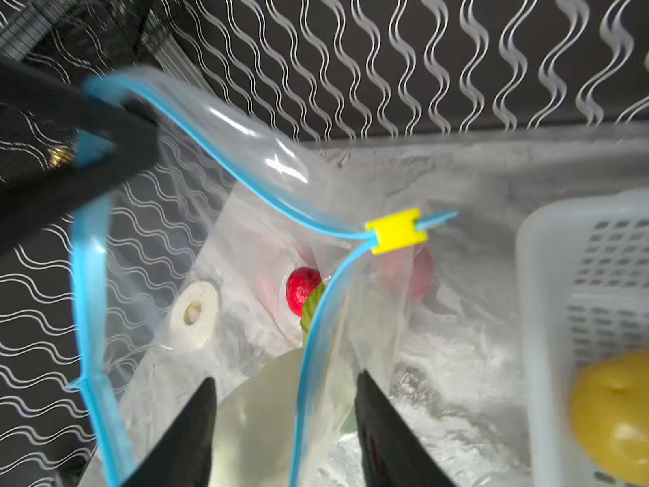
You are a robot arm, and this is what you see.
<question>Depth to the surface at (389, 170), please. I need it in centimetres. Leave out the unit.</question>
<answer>45.8</answer>
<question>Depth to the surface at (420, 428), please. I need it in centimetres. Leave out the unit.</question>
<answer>29.9</answer>
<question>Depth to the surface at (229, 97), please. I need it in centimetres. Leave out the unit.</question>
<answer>57.7</answer>
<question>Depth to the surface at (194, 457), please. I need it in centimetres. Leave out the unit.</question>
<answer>6.8</answer>
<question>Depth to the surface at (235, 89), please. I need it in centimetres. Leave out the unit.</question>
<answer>55.0</answer>
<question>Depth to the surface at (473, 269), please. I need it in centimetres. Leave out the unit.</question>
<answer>34.7</answer>
